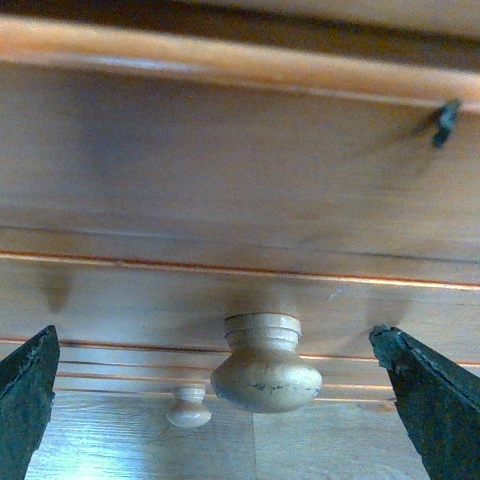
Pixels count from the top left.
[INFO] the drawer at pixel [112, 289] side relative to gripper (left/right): left
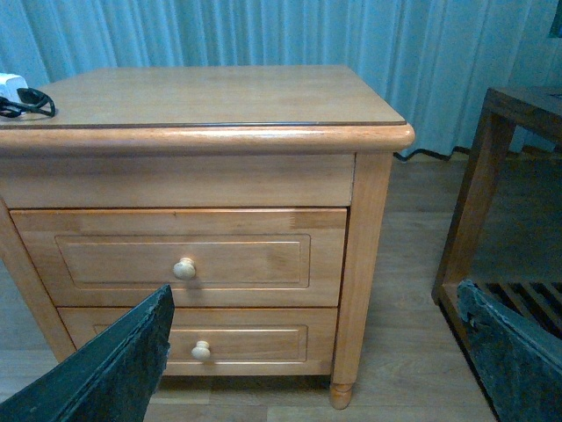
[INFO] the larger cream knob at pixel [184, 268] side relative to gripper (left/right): left
